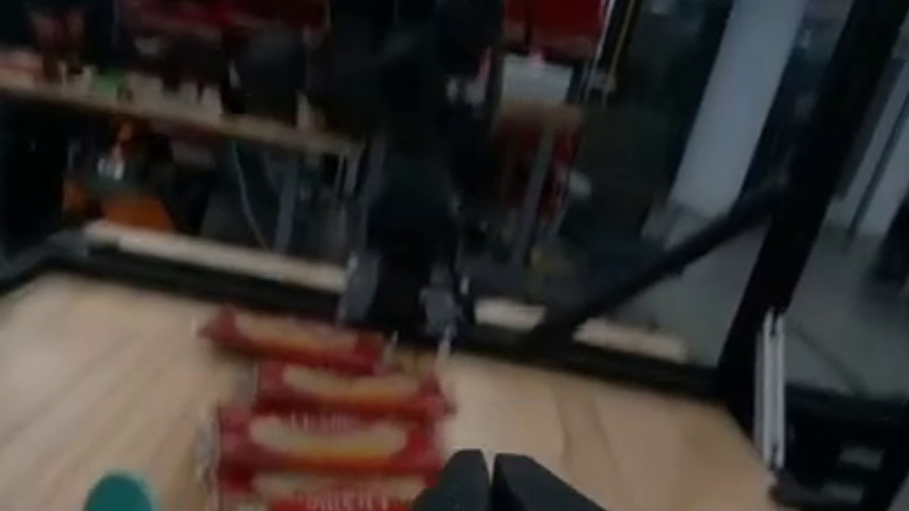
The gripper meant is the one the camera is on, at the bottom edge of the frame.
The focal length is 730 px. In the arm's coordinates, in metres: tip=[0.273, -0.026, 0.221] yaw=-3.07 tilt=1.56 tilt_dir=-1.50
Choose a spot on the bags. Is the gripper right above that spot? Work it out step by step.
Bags: pixel (318, 445)
Spot straight below the gripper: below the image
Offset right in the image: about -0.051 m
Offset up in the image: about 0.361 m
Image right, in the arm's axes = (cos(yaw), sin(yaw)) = (cos(-3.07), sin(-3.07)) = (-0.997, -0.072)
Image up, in the arm's axes = (-sin(yaw), cos(yaw)) = (0.072, -0.997)
Move = offset right * image right + offset up * image up = -0.051 * (-0.997, -0.072) + 0.361 * (0.072, -0.997) = (0.077, -0.356) m
Target = tip + move = (0.273, -0.026) + (0.077, -0.356) = (0.350, -0.382) m
Length of the move = sqrt(0.077^2 + (-0.356)^2) = 0.364 m
Lined up (within 0.02 m)? 0.364 >= 0.02, so no
